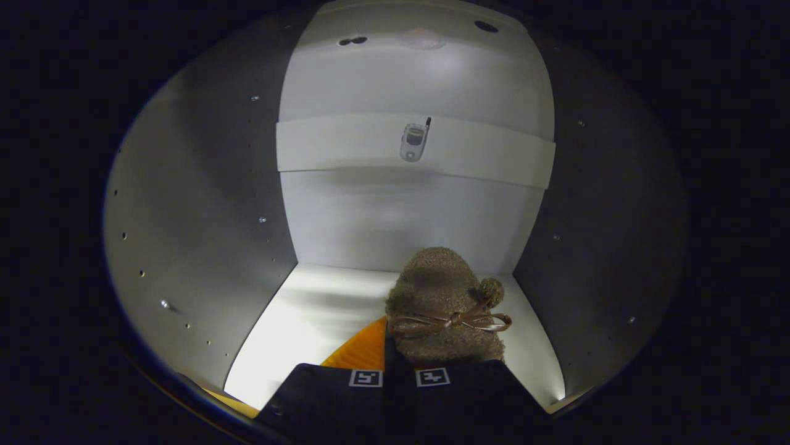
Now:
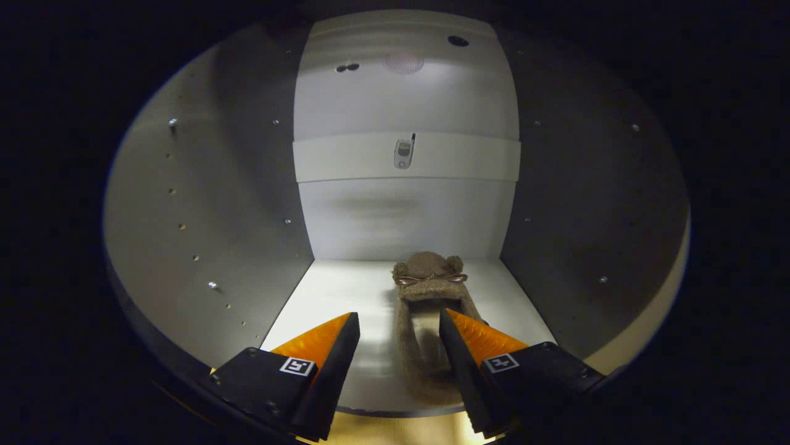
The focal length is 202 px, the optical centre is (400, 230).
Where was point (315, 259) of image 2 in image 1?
[298, 263]
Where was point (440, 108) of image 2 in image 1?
[464, 92]
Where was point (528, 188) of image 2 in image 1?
[557, 198]
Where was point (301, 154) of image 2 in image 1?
[285, 138]
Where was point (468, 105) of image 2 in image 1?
[496, 92]
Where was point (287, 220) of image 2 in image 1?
[262, 218]
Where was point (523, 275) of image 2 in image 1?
[538, 299]
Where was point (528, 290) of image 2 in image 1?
[542, 315]
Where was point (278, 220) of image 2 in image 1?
[249, 219]
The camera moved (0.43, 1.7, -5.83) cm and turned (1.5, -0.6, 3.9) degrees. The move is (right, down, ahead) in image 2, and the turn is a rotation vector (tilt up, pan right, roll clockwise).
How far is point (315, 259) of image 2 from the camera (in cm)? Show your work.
Same point in image 1: (298, 263)
Lens distortion: too large to triangulate
Depth ≈ 34.8 cm
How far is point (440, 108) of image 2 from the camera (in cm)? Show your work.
Same point in image 1: (464, 92)
Lens distortion: too large to triangulate
Depth ≈ 22.6 cm
